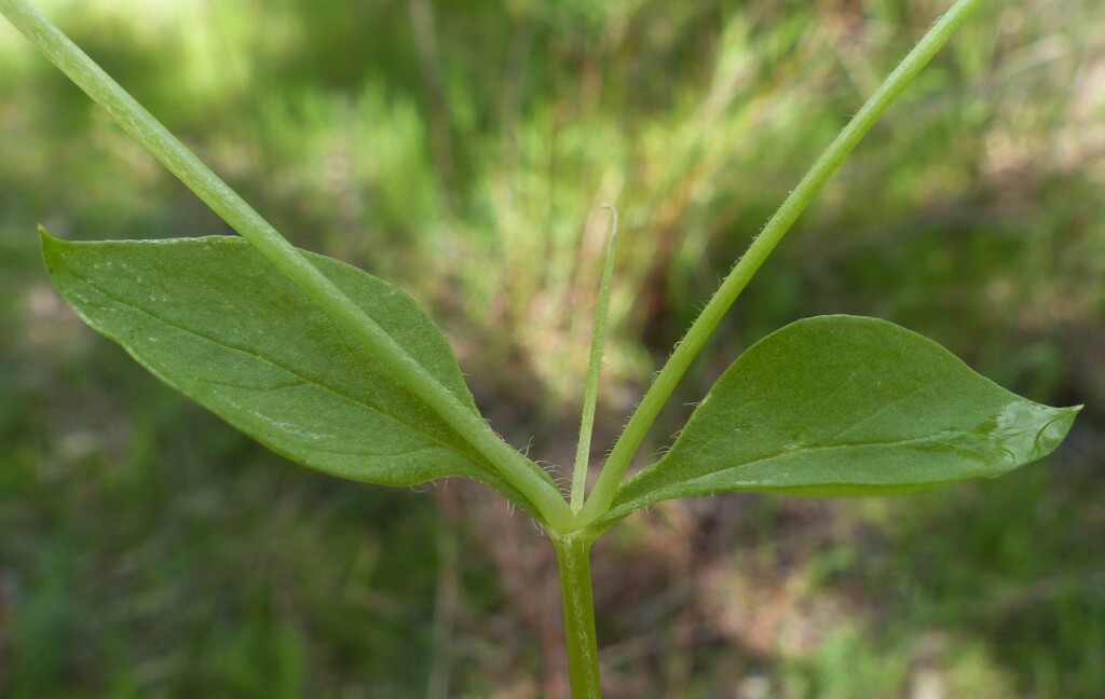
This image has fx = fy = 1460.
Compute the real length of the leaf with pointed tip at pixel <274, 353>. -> I'd put the leaf with pointed tip at pixel <274, 353> at 19mm.
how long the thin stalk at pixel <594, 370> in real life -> Roughly 11mm.
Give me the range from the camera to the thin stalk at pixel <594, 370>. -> It's 55mm away.
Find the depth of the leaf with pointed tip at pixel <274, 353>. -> Estimated at 52mm.
